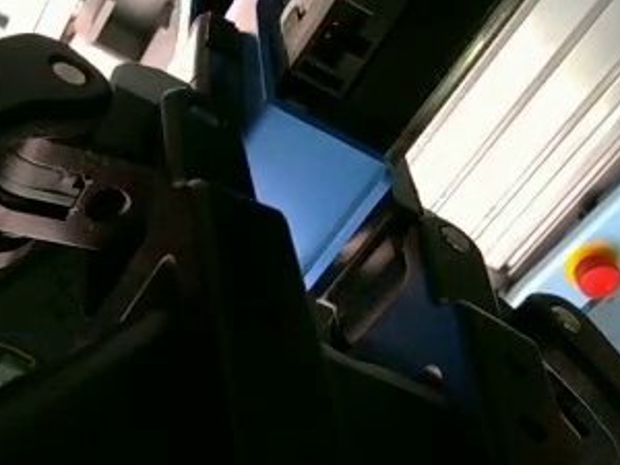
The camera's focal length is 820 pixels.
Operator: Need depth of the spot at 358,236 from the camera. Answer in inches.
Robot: 5.5 in.
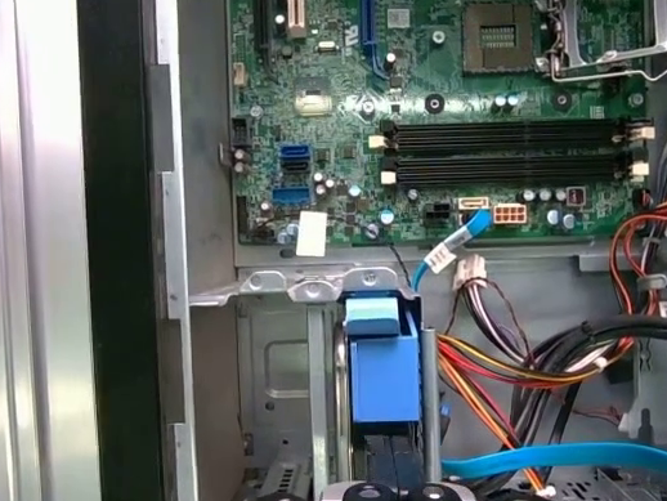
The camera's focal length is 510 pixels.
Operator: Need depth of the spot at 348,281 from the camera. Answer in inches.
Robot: 6.4 in.
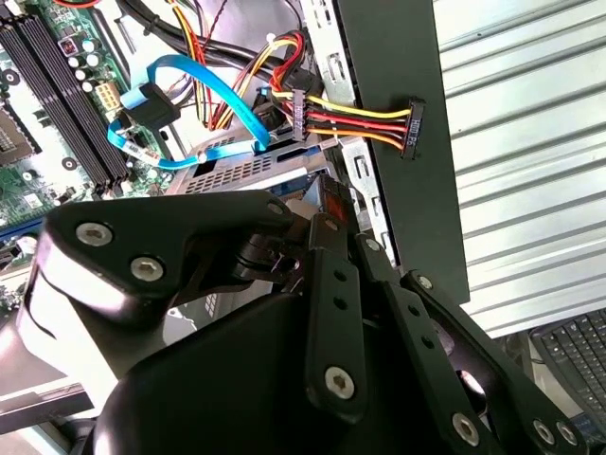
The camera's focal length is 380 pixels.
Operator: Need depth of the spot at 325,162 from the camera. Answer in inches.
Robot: 8.3 in.
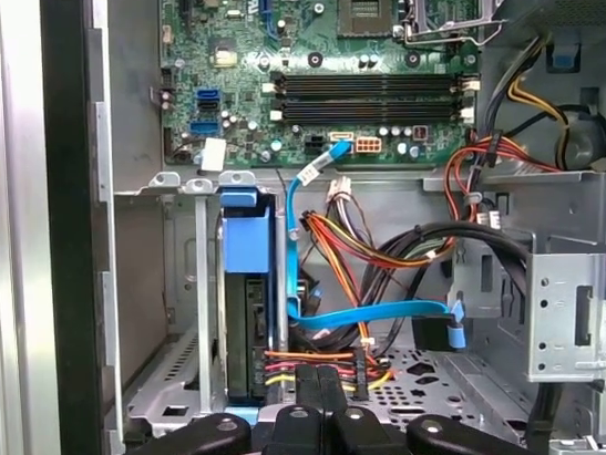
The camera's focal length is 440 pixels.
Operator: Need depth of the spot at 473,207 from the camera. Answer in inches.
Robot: 12.8 in.
